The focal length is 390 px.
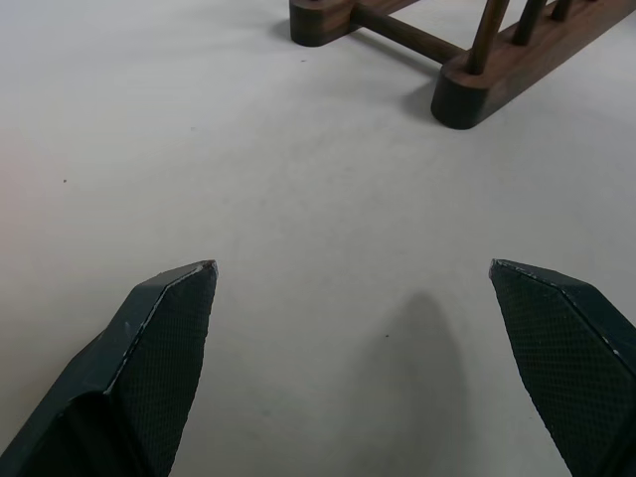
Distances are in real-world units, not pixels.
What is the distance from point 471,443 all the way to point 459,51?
0.172m

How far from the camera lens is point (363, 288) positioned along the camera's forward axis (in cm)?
12.0

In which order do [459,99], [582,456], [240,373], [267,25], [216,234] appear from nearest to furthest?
[582,456] < [240,373] < [216,234] < [459,99] < [267,25]

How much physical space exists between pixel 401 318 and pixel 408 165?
66 millimetres

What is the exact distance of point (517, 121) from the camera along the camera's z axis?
0.571ft

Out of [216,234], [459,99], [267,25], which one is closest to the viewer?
[216,234]

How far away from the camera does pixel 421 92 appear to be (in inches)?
7.30

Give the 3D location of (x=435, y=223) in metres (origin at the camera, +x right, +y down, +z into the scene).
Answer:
(0.040, -0.006, 0.135)

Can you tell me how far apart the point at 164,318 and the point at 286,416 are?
44 millimetres

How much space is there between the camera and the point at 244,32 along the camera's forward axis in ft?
0.718

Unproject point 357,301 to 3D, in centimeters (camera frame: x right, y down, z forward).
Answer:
(1.1, 1.8, 11.7)

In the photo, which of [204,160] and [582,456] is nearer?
[582,456]

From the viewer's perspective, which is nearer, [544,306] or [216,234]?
[544,306]

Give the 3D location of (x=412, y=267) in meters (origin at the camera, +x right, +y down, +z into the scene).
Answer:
(0.030, 0.009, 0.124)

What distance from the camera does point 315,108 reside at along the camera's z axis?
17.5cm

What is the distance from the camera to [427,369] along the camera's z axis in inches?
4.14

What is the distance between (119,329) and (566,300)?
0.079 meters

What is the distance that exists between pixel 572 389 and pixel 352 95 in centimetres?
15.0

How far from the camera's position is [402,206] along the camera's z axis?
14.0 cm

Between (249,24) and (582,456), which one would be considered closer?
(582,456)

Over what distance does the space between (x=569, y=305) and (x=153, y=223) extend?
0.399 ft

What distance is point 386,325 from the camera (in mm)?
113

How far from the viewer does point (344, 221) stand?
5.33 inches
